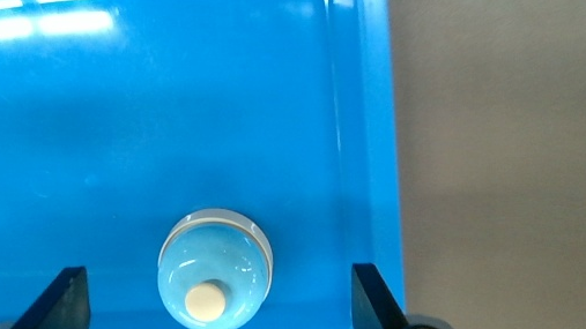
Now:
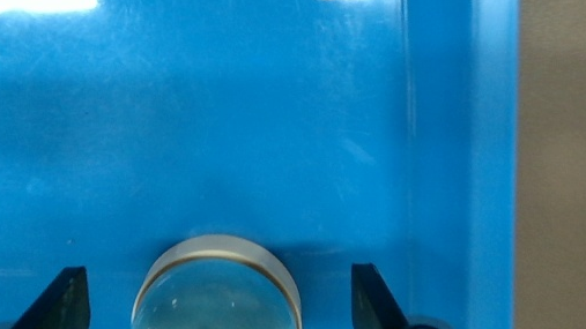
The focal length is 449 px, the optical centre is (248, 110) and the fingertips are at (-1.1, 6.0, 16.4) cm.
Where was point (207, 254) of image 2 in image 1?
[206, 220]
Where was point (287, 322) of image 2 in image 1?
[260, 265]
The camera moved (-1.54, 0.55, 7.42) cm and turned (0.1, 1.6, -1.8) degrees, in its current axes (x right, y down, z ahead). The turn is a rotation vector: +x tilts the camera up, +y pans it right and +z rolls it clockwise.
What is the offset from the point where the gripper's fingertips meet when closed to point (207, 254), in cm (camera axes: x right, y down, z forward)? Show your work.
Match in image 1: (206, 220)
Lens distortion: small
Without the rotation = (206, 220) rotated by (-0.1, -1.6, 1.8) degrees = (190, 220)
Shift in y = 220 - 254 = -34 px
Pixels from centre = 220 - 110 = 110 px
Depth = (focal length * move down - pixels from centre * move ahead) / shift = (449 * 0.55 - 110 * 7.42) / (-34) = (246.95 - 816.2) / (-34) = -569.25 / (-34) = 16.7 cm
Right of the camera = (x - centre x) * depth / focal length = (207 - 248) * 16.7 / 449 = -1.5 cm
Down from the camera = (y - centre y) * depth / focal length = (254 - 110) * 16.7 / 449 = 5.4 cm
Offset = (right, down, depth) - fingertips = (-1.5, 5.4, 16.7) - (-1.1, 6.0, 16.4) = (-0.4, -0.6, 0.3) cm
Between the fingers? yes
